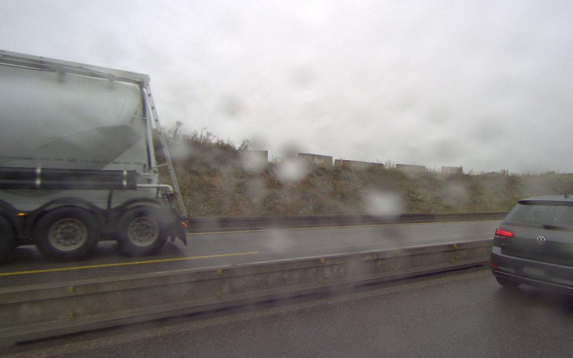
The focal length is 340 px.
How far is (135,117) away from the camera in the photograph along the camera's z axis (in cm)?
733

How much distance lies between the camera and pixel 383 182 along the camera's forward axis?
82.0 ft

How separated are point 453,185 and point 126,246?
27768 mm

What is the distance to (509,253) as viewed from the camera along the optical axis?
13.3ft

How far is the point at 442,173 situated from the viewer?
96.4ft

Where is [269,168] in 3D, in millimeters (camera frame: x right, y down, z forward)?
(-1017, -589, 21056)

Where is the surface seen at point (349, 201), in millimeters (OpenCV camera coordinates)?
(3986, 1374, 21203)

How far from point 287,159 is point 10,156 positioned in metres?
18.6

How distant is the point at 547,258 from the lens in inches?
147

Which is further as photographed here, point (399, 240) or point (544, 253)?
point (399, 240)

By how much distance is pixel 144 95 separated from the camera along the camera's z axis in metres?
7.46

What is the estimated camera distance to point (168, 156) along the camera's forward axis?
26.0ft

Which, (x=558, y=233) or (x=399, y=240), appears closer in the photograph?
(x=558, y=233)

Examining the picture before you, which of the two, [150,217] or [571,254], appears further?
[150,217]

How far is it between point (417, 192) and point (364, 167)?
4.41 metres

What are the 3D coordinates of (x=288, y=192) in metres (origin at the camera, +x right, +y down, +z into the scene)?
(0.12, 0.76, 19.97)

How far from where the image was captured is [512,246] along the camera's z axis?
4.05 metres

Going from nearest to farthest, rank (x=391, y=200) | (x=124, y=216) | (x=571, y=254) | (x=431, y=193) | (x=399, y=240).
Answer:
(x=571, y=254) < (x=124, y=216) < (x=399, y=240) < (x=391, y=200) < (x=431, y=193)

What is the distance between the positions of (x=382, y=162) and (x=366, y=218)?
47.5 ft

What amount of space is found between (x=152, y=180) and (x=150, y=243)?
1317 mm

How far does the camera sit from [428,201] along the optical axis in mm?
24813

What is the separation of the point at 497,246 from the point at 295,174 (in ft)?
57.8

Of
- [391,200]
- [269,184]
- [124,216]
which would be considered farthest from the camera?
[391,200]
